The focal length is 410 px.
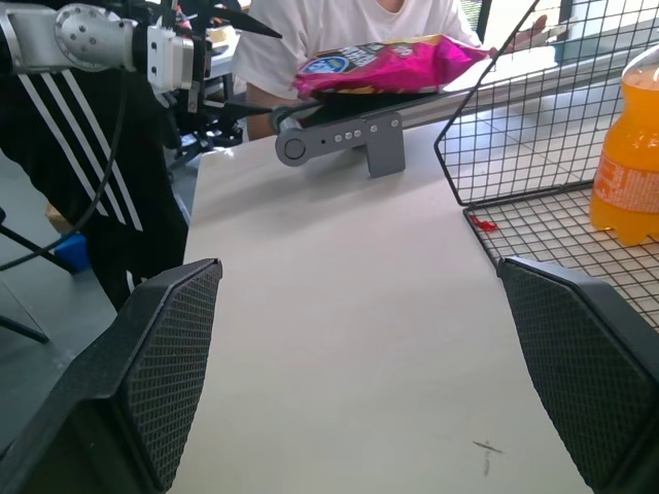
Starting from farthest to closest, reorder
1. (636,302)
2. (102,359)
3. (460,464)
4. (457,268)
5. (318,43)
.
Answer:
(318,43)
(457,268)
(636,302)
(460,464)
(102,359)

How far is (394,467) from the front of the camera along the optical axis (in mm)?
208

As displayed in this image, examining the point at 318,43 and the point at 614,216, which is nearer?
the point at 614,216

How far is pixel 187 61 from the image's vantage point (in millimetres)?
361

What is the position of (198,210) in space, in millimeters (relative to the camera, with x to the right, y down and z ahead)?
(-157, -45, 492)

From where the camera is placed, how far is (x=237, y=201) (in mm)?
490

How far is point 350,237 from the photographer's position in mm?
384

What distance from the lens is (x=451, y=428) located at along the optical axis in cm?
21.9

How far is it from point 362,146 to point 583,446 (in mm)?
506

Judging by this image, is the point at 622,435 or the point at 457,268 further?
the point at 457,268

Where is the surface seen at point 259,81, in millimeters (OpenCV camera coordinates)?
(-128, -318, 772)

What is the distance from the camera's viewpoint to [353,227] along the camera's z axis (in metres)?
0.39

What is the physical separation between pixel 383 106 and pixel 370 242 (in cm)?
17.2

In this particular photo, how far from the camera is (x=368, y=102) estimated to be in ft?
1.50

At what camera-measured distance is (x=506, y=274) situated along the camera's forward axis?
0.325ft

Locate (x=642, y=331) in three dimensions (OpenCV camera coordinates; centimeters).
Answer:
(5.0, 1.3, 6.3)

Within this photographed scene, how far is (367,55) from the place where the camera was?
1.442 feet

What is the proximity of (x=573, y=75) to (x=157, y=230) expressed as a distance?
753 mm

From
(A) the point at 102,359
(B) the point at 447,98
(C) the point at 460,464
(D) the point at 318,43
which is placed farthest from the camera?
(D) the point at 318,43

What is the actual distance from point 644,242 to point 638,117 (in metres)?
0.10

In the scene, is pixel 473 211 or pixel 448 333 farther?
pixel 473 211

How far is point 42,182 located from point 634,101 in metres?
0.88

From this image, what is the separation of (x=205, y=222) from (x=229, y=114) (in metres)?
0.12
